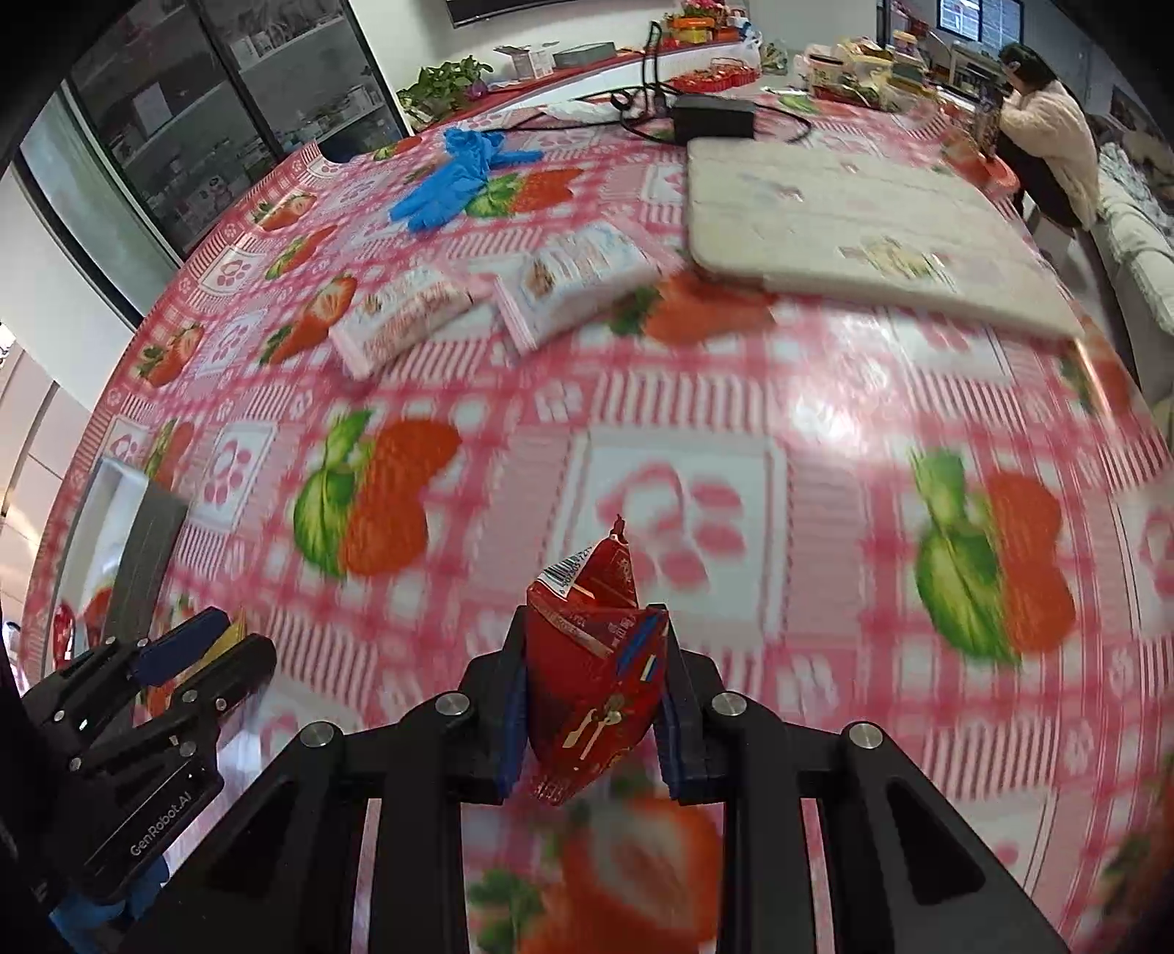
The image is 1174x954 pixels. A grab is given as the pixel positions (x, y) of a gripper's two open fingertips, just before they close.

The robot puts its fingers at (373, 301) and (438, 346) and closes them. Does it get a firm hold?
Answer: Yes

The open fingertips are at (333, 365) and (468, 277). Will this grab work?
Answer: Yes

